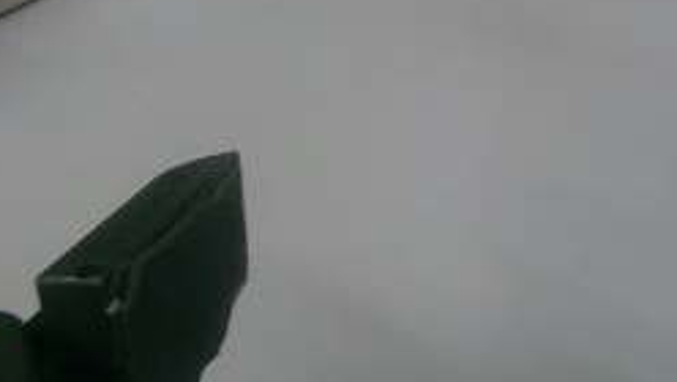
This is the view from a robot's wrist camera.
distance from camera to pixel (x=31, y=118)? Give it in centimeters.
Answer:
roughly 31.9cm
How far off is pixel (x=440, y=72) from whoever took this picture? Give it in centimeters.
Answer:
roughly 29.2cm
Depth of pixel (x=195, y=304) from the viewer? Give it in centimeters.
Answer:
roughly 7.9cm
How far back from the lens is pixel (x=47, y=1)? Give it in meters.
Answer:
roughly 0.412m
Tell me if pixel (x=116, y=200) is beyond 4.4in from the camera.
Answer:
yep
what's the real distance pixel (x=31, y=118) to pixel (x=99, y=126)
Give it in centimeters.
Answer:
roughly 4.1cm
